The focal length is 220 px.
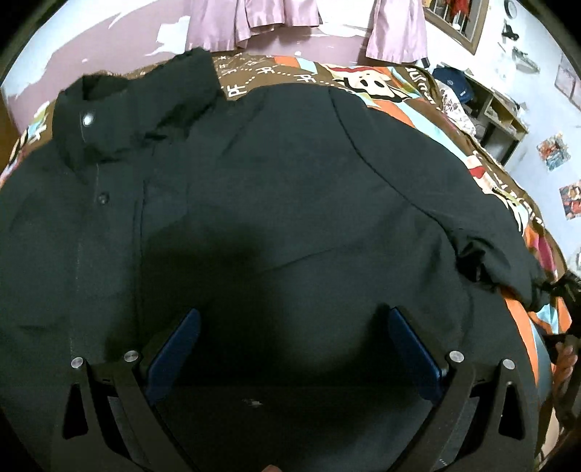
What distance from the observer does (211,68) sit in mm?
166

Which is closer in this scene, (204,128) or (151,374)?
(151,374)

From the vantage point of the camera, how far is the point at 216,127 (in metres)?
0.157

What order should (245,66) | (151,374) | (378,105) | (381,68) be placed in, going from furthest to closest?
1. (381,68)
2. (378,105)
3. (245,66)
4. (151,374)

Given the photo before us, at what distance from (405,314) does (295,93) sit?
20.7cm

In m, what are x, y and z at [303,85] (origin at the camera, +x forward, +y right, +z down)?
(0.194, 0.013, -0.171)

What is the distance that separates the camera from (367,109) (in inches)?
6.96

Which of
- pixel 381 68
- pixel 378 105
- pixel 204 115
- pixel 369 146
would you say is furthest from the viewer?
pixel 381 68

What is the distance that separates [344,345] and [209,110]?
0.749ft

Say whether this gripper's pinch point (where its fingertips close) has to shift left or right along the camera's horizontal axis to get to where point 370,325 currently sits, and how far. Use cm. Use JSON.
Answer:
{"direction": "right", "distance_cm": 4.2}

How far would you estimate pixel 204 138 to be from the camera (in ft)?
0.500

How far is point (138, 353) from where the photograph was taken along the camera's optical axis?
64 millimetres

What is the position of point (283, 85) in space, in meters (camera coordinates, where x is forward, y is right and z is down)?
(0.194, -0.009, -0.170)

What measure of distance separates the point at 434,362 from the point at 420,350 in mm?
10

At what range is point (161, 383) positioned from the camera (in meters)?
0.061

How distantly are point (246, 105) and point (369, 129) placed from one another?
113 mm

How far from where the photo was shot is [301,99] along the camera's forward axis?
0.568ft

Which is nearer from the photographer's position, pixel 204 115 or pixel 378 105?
pixel 204 115

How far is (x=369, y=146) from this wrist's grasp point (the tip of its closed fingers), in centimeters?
12.6

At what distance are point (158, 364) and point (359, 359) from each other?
0.092m

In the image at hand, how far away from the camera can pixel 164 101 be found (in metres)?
0.148

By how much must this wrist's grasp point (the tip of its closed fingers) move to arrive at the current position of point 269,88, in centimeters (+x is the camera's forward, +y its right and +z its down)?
(6.2, -2.3, -20.0)

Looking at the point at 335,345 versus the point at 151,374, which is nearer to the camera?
the point at 151,374

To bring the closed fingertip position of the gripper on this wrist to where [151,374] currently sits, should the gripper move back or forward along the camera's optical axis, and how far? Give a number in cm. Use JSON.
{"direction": "back", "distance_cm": 7.4}

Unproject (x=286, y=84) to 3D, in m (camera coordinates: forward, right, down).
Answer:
(0.196, -0.006, -0.174)

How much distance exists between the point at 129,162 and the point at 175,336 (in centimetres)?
16.3

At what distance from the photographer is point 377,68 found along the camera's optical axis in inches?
27.16
